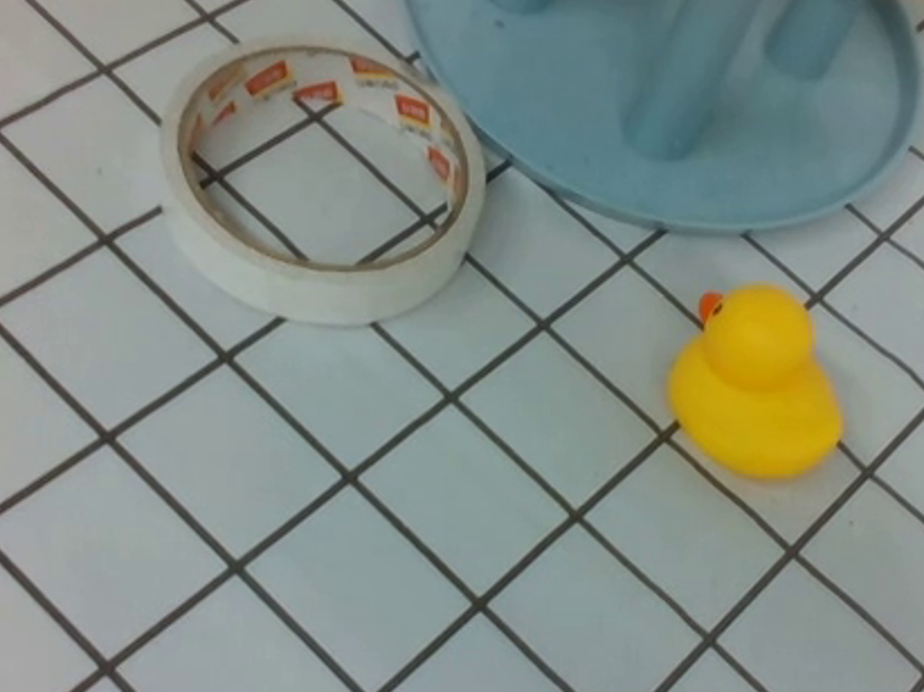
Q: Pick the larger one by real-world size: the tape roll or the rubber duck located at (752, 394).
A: tape roll
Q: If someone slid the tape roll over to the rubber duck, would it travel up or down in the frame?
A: down
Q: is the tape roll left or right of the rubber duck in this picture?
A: left
